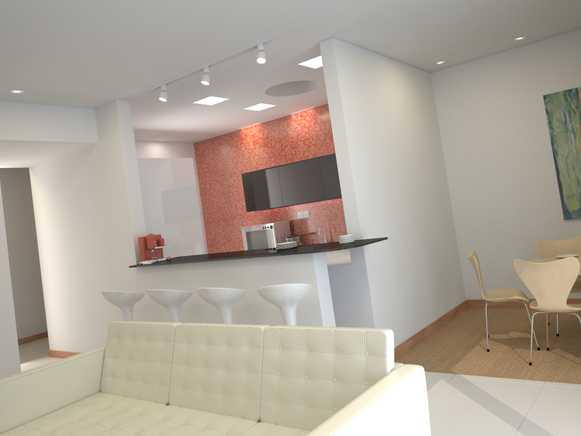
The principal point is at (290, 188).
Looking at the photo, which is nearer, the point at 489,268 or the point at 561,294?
the point at 561,294

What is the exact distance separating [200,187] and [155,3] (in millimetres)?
6249

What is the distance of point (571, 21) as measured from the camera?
18.0 feet

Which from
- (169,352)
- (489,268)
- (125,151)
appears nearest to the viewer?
(169,352)

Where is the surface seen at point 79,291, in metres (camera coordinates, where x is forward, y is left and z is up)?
(6.70, 2.81, -1.37)

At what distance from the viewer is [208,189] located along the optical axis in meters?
9.59

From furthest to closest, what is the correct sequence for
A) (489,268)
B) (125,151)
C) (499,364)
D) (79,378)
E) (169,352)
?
(489,268) > (125,151) > (499,364) > (79,378) > (169,352)

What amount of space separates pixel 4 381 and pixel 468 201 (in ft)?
18.0

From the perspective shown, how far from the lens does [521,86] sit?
20.2 ft

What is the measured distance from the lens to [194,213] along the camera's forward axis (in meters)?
6.95

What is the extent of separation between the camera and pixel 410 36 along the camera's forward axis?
520 cm

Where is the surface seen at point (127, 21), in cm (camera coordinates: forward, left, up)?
(389, 126, 129)

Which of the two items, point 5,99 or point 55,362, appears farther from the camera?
point 5,99

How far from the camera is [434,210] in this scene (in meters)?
6.27

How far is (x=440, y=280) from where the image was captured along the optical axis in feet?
20.0

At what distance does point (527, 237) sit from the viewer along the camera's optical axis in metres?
6.20

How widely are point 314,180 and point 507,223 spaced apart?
278cm

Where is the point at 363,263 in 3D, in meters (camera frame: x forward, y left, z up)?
(4.78, -0.69, -0.71)

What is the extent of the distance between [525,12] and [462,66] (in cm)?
161

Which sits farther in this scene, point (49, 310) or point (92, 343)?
point (49, 310)

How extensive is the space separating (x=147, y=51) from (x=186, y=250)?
2.99m

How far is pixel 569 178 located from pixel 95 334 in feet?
20.2

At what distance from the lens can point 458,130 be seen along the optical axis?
6.66m
